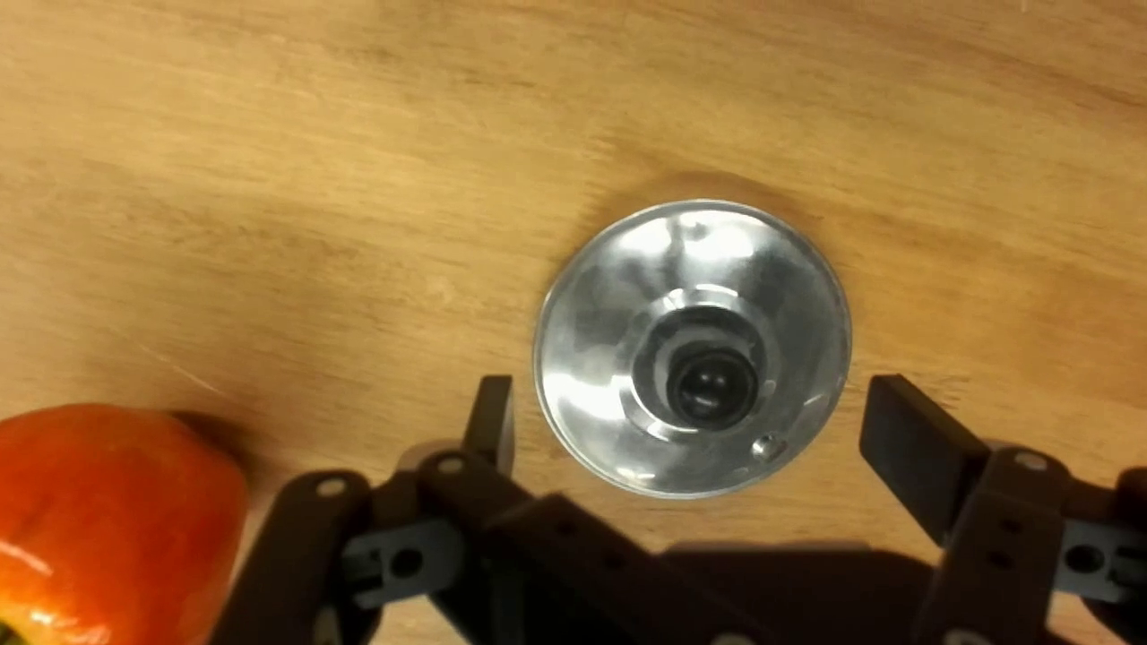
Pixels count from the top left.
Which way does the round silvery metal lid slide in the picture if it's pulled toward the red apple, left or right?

left

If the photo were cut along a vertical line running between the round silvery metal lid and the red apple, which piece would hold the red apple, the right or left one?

left

